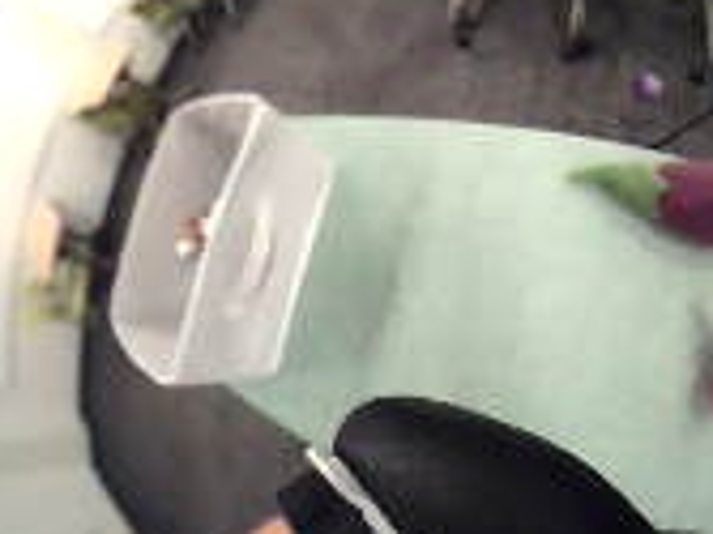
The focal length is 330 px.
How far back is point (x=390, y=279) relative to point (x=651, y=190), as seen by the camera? 170 mm.
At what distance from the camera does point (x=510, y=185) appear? 358 mm.
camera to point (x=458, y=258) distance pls 386 mm.
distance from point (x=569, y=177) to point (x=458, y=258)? 161 mm.
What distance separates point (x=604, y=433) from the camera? 271 mm.
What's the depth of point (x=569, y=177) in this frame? 320 mm.
